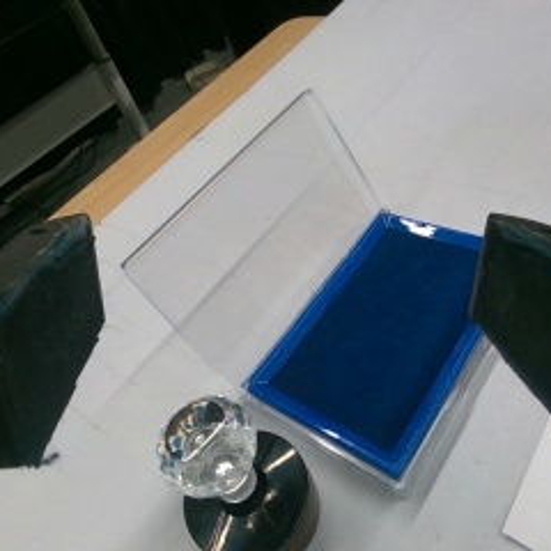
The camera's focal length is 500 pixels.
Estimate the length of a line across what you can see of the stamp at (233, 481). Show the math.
Real size ≈ 5.1 cm
Edge pixels: (184, 506), (297, 450)
Apparent size = √((297 − 184)² + (506 − 450)²) = 126 px
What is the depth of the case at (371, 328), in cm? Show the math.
Real size ≈ 15.4 cm
Edge pixels: (206, 186), (467, 411)
Apparent size = √((467 − 206)² + (411 − 186)²) = 345 px
Depth = focal length × real size ÷ apparent size = 500 × 15.4 ÷ 345 = 22.3 cm
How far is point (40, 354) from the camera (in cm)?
7.9
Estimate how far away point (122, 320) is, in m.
0.32
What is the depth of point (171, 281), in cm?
22.5
